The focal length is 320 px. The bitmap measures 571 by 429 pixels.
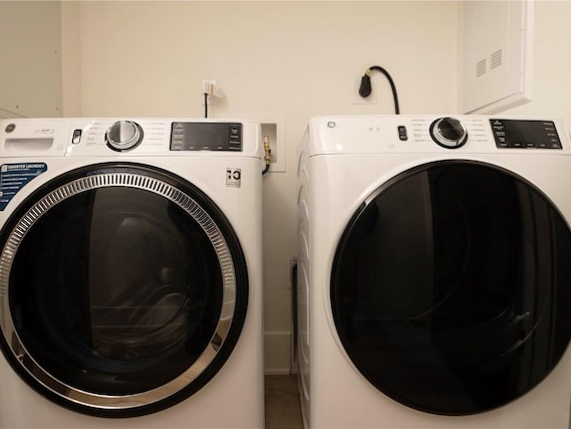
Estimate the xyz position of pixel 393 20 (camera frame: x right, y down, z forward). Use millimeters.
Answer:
(431, -770, 1292)

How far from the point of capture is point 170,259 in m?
0.75

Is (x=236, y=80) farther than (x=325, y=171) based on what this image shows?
Yes

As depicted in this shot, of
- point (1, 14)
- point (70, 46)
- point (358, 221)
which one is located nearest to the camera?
point (358, 221)

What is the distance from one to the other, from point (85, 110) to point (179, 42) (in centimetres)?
45

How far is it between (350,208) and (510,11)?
0.84 metres

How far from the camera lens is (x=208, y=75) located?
127cm

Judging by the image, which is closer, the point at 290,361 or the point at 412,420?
the point at 412,420

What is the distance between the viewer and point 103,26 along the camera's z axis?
126cm

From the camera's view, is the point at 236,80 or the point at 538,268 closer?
the point at 538,268

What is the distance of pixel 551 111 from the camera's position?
2.82 ft

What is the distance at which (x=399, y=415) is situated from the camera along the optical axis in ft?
2.40

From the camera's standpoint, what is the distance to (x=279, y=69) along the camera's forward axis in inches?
50.1

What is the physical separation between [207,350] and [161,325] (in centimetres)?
13

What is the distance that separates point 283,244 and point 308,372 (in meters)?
0.54

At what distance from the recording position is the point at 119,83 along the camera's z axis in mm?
1269

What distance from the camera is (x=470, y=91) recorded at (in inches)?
47.6

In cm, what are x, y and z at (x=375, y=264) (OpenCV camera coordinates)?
(20, 11, 70)

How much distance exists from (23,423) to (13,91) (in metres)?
0.91

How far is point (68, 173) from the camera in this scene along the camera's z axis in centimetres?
73

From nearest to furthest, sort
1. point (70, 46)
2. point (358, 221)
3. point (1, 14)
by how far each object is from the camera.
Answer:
point (358, 221) → point (1, 14) → point (70, 46)

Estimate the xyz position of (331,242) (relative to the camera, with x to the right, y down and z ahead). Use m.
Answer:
(0.10, 0.06, 0.71)

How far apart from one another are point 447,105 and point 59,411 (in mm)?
1581
